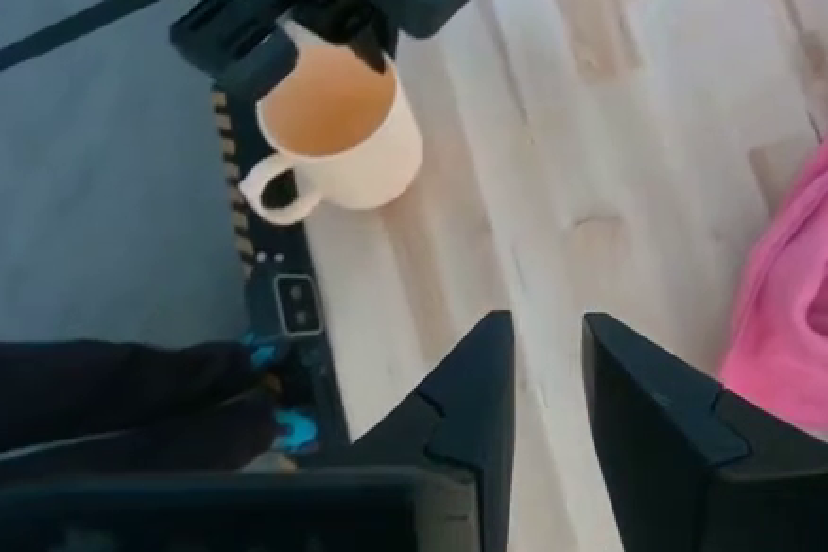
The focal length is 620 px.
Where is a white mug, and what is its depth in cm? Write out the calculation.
Pixel: (337, 118)
Opposite edges: (260, 124), (421, 161)
Span in the image = sqrt((421 - 260)**2 + (161 - 124)**2) = 165 px
True span ~ 11.1 cm
Depth = focal length * true span / span in the image = 620 * 11.1 / 165 = 41.7 cm
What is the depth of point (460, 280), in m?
0.439
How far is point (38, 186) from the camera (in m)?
1.683
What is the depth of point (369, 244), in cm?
46.0
